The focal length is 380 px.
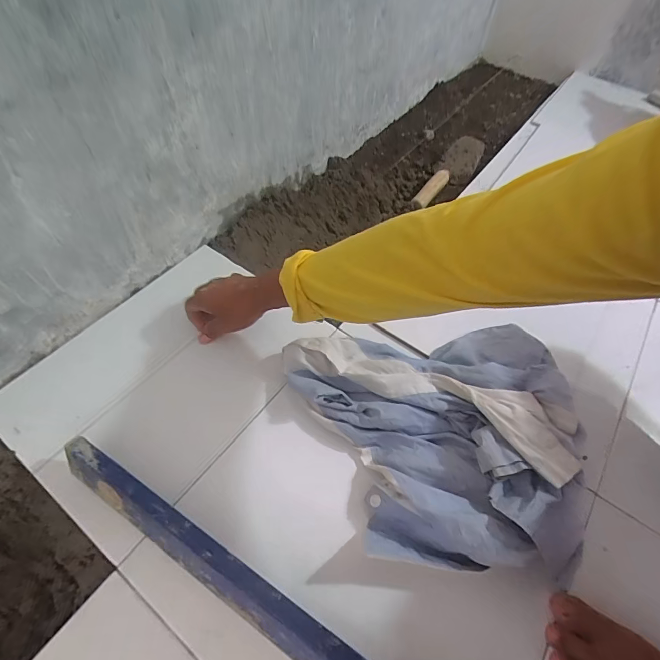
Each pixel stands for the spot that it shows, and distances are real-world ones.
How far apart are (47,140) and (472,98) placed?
1.097 metres

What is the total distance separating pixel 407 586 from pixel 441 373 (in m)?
0.242

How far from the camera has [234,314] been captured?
510mm

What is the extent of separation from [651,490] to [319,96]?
83.0 cm

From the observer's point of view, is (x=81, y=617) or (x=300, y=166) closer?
(x=81, y=617)

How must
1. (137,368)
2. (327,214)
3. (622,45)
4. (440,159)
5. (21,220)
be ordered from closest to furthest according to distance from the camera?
(21,220)
(137,368)
(327,214)
(440,159)
(622,45)

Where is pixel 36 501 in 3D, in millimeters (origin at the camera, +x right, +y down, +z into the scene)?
(-340, 198, 445)

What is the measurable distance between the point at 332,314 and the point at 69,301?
380 mm

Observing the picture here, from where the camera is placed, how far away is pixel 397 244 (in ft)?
1.156

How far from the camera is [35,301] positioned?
0.499m

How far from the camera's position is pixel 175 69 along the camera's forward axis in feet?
1.607

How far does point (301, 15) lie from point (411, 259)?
51.4 cm

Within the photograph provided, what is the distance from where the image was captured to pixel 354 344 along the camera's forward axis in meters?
0.542

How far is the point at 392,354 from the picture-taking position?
0.551 m

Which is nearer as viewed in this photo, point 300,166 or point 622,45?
point 300,166

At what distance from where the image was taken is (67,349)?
0.546m

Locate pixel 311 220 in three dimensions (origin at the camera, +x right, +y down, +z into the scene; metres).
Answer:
(-0.037, -0.212, 0.747)

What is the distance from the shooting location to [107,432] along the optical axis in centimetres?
48.9

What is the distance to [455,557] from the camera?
0.401 meters

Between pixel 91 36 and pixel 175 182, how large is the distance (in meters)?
0.196

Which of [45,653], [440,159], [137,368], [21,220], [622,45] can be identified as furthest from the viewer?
[622,45]

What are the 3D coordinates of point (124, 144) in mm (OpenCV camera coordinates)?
(-261, -236, 490)
